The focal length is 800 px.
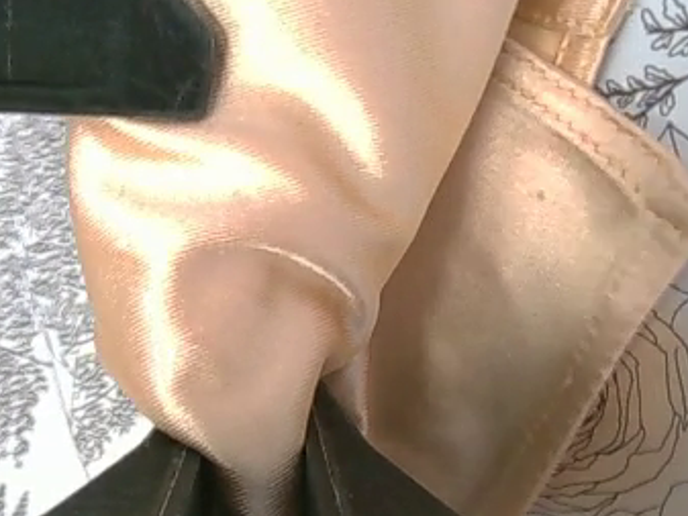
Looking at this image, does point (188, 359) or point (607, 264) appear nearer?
point (188, 359)

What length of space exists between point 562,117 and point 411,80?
29mm

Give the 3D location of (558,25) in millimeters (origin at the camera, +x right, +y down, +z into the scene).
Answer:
(35, -38, 138)

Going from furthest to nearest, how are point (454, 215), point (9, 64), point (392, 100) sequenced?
point (454, 215)
point (392, 100)
point (9, 64)

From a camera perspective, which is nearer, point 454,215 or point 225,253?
point 225,253

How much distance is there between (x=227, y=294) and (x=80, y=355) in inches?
4.36

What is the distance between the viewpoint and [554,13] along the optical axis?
139 mm

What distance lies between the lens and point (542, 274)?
13.7 centimetres

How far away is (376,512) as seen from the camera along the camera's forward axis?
0.08 meters

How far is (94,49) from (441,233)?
0.231 ft

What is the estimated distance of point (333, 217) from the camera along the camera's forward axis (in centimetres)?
11.9

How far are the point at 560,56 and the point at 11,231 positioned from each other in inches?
6.54

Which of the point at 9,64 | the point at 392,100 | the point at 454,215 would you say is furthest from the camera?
the point at 454,215

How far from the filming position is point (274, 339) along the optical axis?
0.379ft

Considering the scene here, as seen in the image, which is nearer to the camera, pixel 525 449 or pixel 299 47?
pixel 299 47

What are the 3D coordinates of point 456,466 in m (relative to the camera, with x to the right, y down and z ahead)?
(0.020, 0.037, 0.144)

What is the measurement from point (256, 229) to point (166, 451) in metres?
0.03

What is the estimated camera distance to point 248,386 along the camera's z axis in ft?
0.37

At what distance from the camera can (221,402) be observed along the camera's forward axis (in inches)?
4.35

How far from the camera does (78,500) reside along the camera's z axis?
85mm

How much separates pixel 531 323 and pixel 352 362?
0.03 metres

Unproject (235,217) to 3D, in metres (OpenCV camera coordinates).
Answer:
(-0.015, -0.006, 0.113)

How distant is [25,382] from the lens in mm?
222
